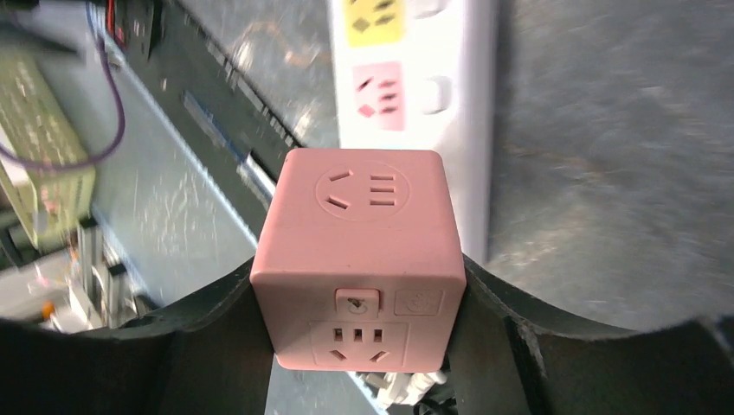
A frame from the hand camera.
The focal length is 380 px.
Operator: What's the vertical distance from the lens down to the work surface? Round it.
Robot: 8 inches
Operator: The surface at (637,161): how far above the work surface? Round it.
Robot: 0 inches
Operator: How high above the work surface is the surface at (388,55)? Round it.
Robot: 1 inch
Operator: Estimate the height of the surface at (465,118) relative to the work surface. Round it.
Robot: 1 inch
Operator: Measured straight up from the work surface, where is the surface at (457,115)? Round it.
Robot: 1 inch
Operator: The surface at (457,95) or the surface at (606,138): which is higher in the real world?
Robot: The surface at (457,95)
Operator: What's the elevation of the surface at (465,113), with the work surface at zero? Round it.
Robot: 1 inch
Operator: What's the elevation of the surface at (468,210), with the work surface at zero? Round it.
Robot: 1 inch
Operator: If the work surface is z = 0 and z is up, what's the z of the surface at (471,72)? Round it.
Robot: 1 inch
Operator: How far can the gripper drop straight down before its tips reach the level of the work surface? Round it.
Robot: 3 inches
